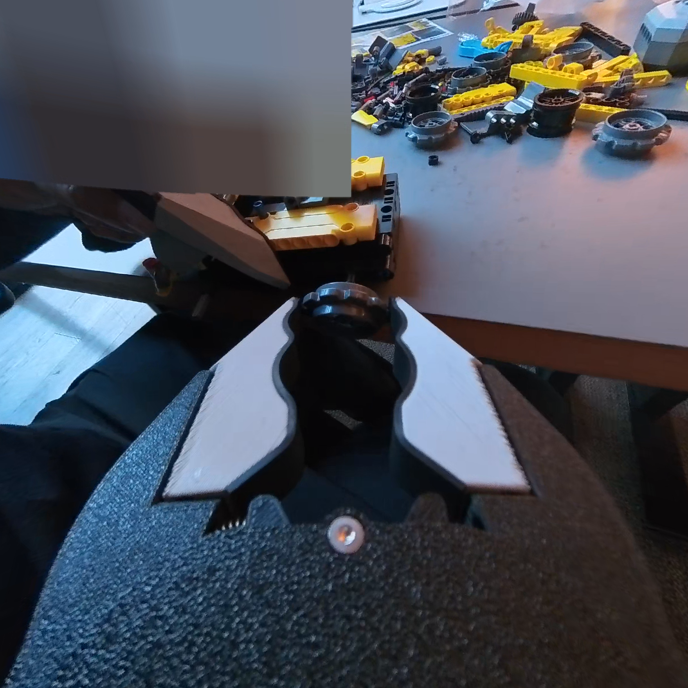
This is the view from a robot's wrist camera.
How much more distant than the spot at pixel <559, 465> is the spot at pixel <429, 6> in centimetres? Return JSON. -> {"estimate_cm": 44}
How much more distant than the spot at pixel <297, 473> is the spot at pixel <58, 367> in centimetres? Return JSON. -> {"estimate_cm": 112}
How much more distant than the spot at pixel <56, 605> is the spot at pixel <287, 377> in centimetres? Return JSON. -> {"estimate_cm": 5}
Please tell me the depth of the spot at pixel <160, 492> as seen from the camera. Answer in centimetres. Return JSON. -> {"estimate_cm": 6}
Work out how far the spot at pixel <559, 465> is from the spot at pixel <297, 473>. Answer in centimetres. Return JSON. -> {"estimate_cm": 6}
